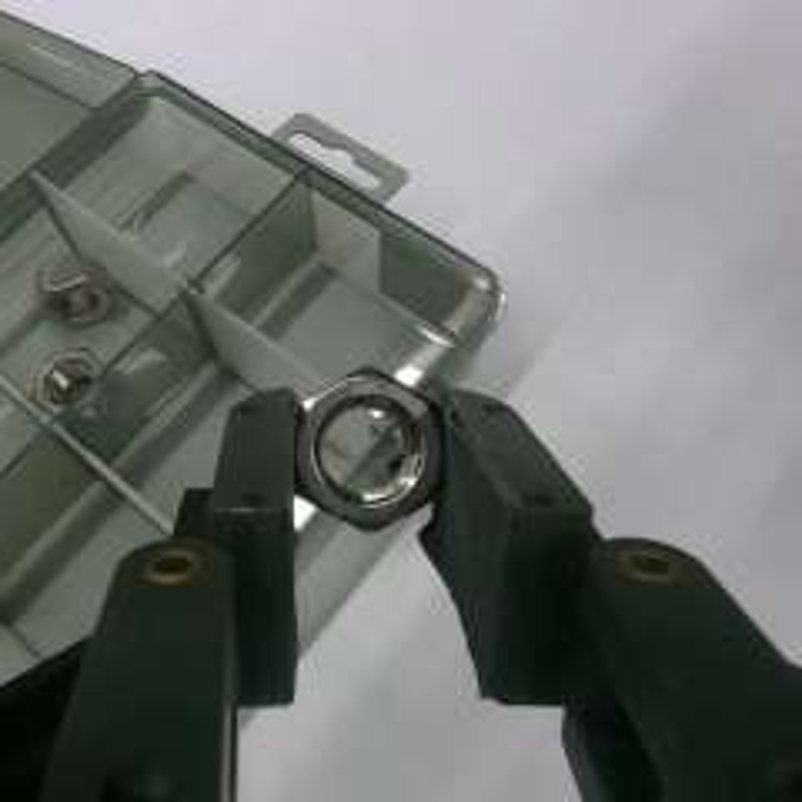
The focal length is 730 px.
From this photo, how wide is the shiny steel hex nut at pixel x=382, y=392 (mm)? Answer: It measures about 18 mm.
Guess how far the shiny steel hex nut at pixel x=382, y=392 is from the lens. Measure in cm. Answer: About 8.9 cm from the camera.
